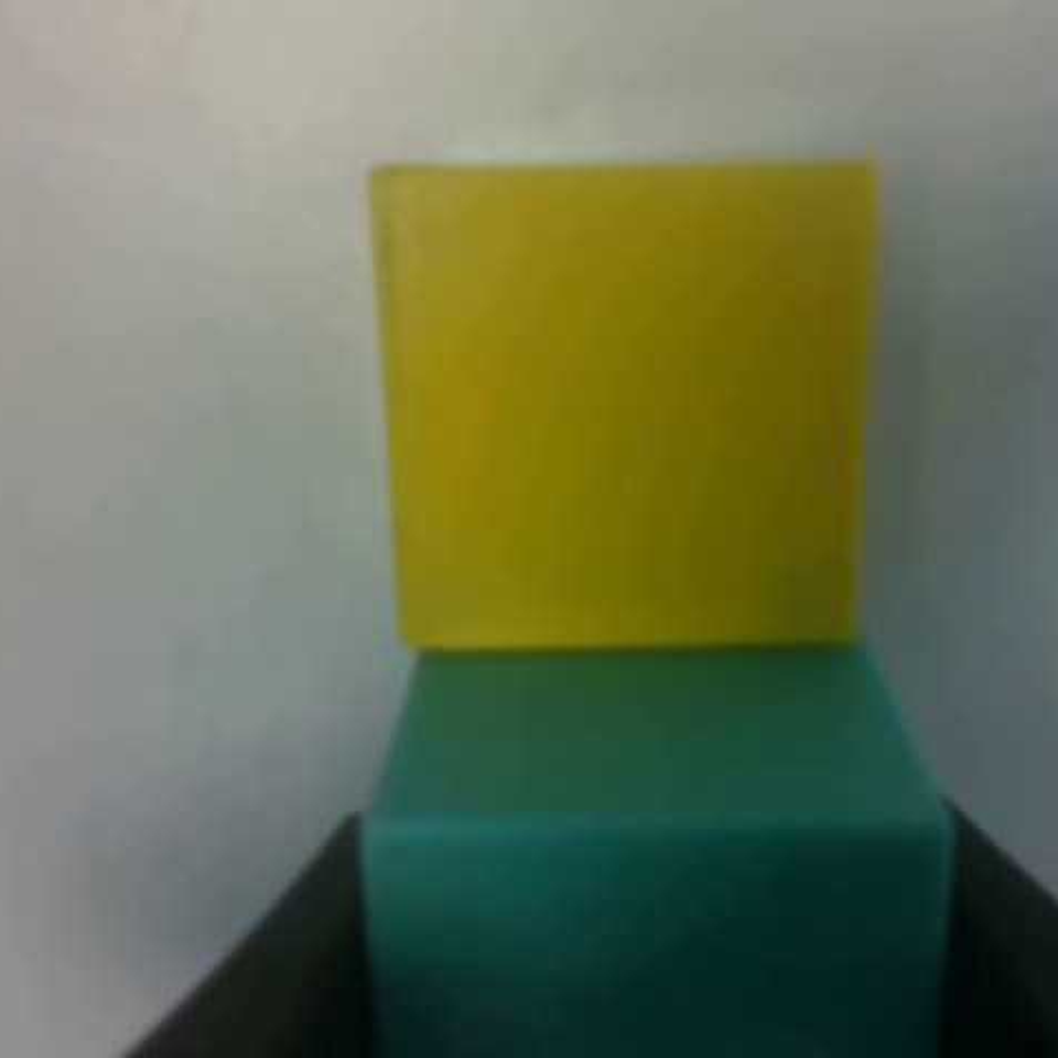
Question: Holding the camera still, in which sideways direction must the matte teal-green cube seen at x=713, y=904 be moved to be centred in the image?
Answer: left

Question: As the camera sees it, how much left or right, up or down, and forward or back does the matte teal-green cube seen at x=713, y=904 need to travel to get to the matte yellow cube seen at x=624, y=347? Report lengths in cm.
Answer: left by 0.7 centimetres; up by 4.4 centimetres; forward by 0.4 centimetres

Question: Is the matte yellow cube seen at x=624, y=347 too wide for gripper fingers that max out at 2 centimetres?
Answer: yes

